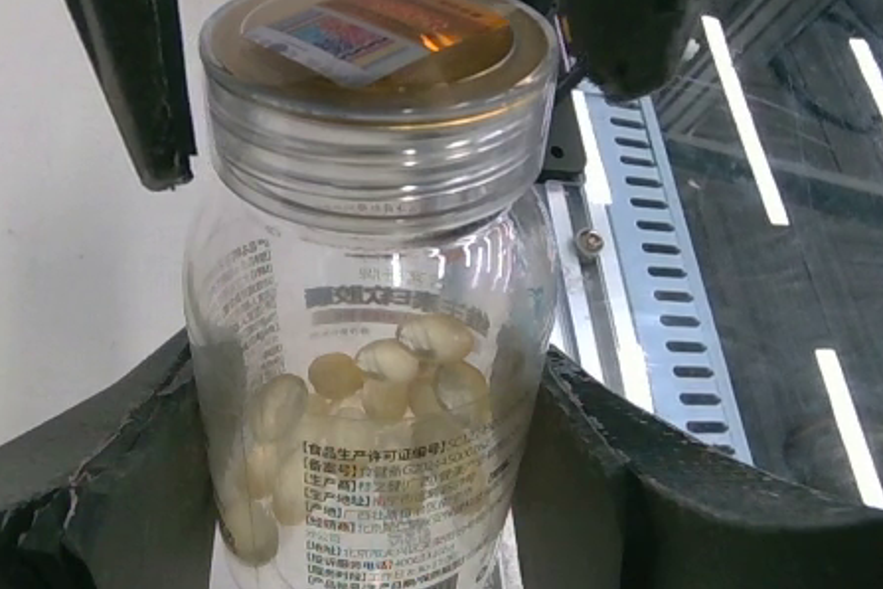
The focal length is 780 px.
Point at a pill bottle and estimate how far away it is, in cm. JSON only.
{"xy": [370, 269], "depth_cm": 8.3}
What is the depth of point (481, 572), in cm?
12.2
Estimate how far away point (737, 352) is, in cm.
30.9
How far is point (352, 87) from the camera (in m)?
0.071
